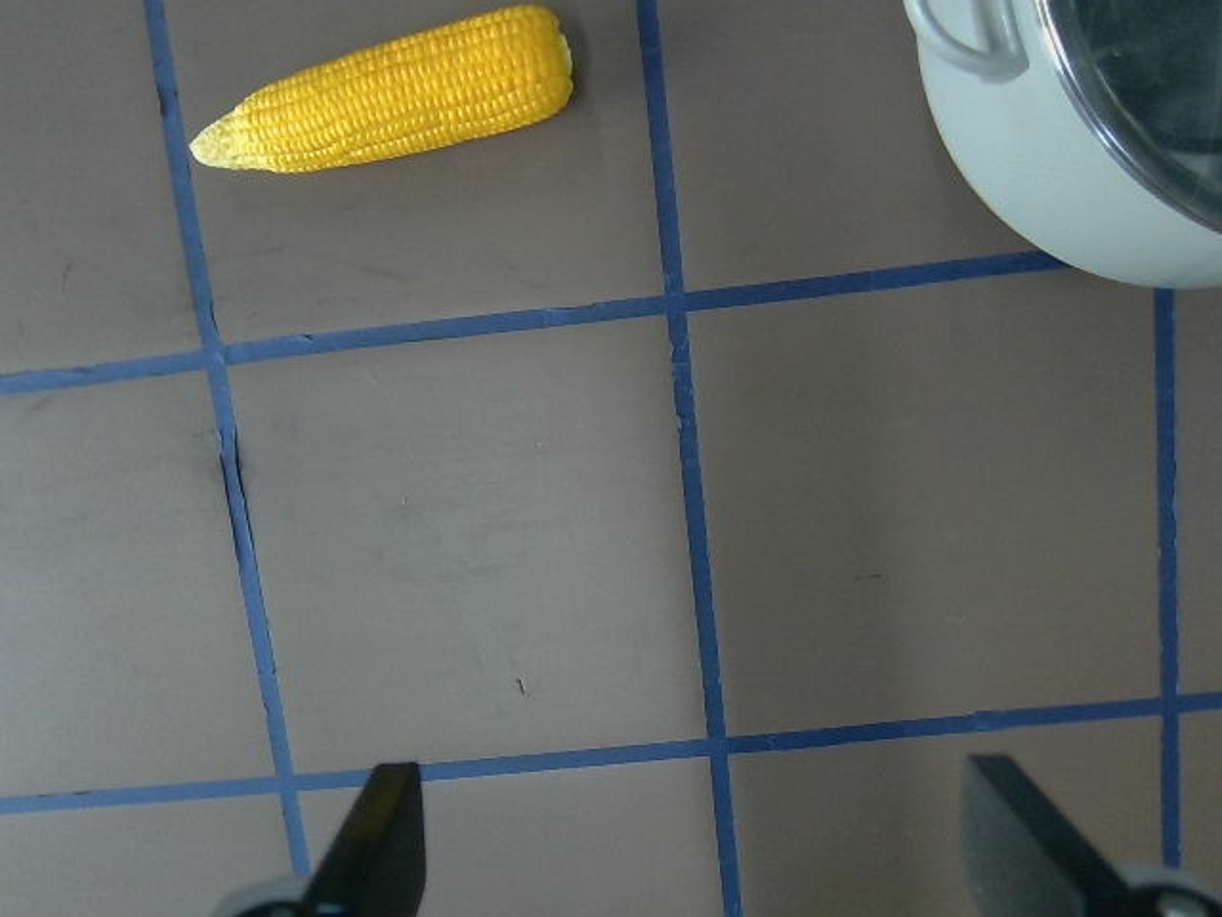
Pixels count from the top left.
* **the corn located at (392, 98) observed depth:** 39.4 cm
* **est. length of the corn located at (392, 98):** 18.6 cm
